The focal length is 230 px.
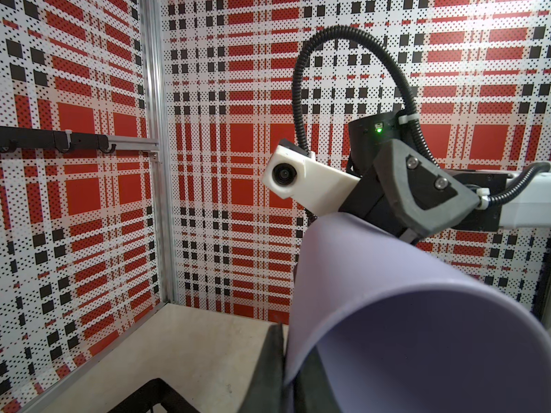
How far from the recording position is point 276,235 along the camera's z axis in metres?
0.675

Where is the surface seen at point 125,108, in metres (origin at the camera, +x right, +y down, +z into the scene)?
(-0.372, -0.229, 0.603)

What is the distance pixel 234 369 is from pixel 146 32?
0.809 metres

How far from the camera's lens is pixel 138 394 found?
39.6 centimetres

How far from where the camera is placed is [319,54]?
554 mm

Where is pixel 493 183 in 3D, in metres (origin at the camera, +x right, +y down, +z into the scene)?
(0.223, -0.022, 0.227)

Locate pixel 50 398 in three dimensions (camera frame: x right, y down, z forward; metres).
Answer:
(-0.434, 0.347, 0.479)

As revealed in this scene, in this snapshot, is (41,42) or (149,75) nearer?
(41,42)

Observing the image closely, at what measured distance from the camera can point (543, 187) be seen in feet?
0.736

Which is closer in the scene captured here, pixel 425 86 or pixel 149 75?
pixel 425 86

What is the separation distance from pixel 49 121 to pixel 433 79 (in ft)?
2.569

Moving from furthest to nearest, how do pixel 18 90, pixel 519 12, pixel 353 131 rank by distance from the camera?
1. pixel 519 12
2. pixel 18 90
3. pixel 353 131

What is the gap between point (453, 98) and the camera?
19.60 inches

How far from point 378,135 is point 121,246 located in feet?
2.198

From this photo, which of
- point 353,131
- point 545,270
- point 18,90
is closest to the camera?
point 353,131

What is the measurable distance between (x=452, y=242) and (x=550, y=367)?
2.016 ft

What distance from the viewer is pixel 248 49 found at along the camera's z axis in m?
0.596

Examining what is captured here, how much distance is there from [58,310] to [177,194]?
0.359 m

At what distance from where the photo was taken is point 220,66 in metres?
0.624

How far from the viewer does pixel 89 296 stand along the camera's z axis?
578 millimetres

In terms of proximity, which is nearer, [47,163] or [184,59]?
[47,163]

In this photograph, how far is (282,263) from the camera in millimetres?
686

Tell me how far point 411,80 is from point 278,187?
1.646ft
